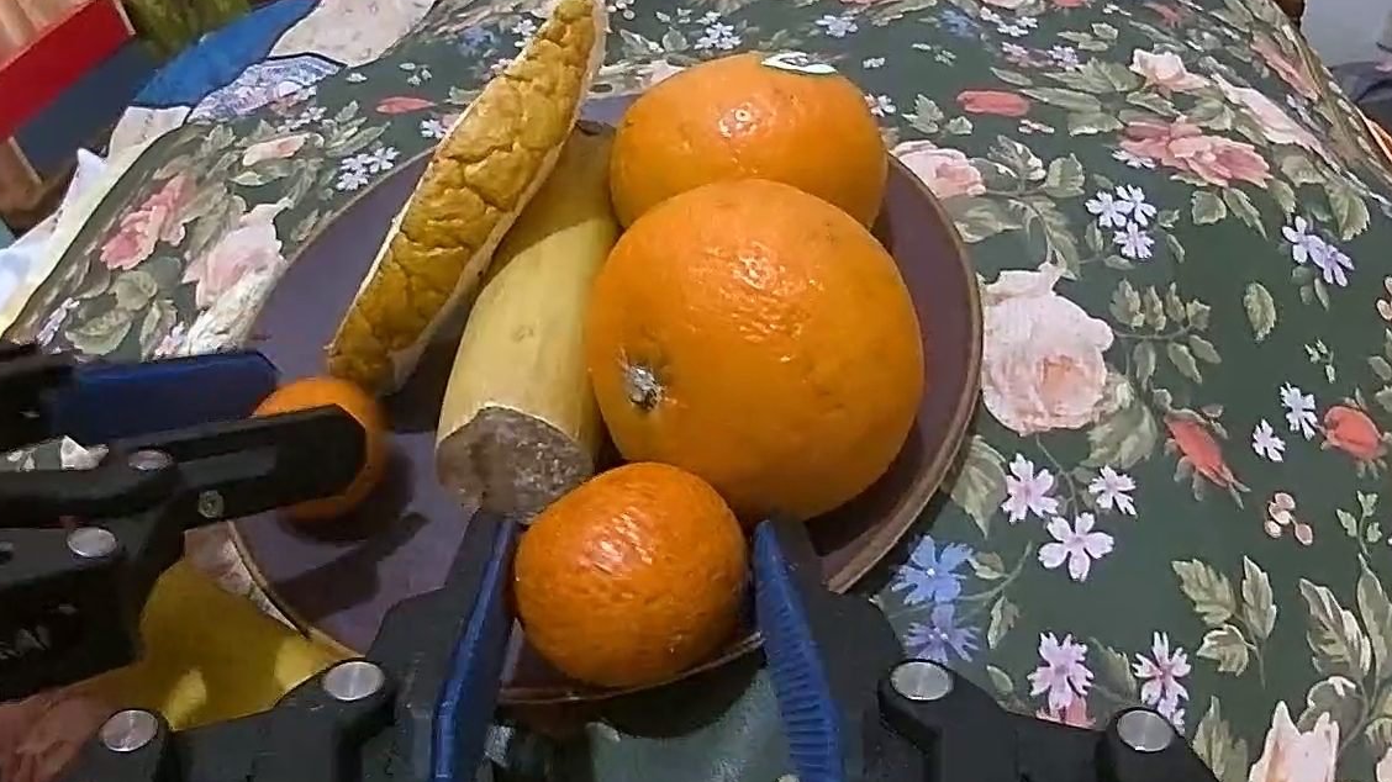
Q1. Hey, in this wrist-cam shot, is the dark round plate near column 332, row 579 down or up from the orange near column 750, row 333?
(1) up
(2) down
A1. (2)

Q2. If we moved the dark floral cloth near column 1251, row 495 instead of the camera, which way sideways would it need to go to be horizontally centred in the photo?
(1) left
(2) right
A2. (1)

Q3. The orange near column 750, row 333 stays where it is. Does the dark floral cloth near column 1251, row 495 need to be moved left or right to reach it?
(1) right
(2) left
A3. (2)

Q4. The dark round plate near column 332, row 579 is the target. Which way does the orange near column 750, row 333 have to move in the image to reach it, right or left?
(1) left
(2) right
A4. (1)

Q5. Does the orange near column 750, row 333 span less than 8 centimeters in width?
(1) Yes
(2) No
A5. (1)

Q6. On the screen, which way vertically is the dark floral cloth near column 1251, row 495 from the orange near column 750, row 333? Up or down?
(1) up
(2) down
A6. (2)

